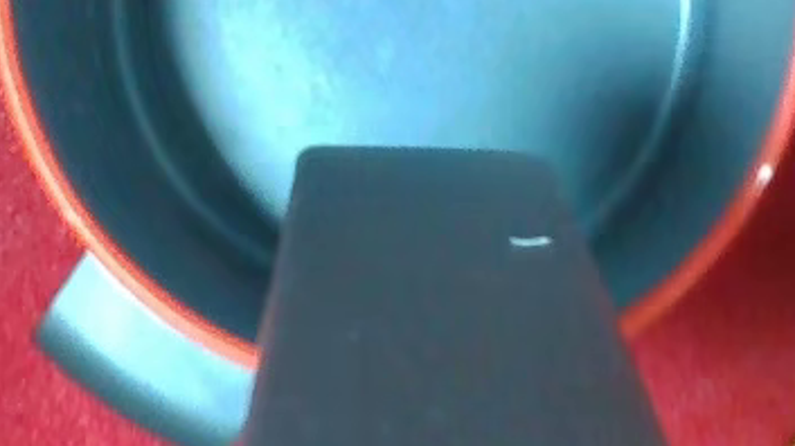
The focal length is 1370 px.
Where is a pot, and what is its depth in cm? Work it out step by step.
Position in the image: (753, 161)
Edge pixels: (19, 129), (791, 129)
Size in pixels = 791 - 19 = 772 px
Actual size ≈ 13.7 cm
Depth = focal length * actual size / size in pixels = 1370 * 13.7 / 772 = 24.3 cm
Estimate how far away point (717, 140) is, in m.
0.270
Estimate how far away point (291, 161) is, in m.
0.313
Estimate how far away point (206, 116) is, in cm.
31.1
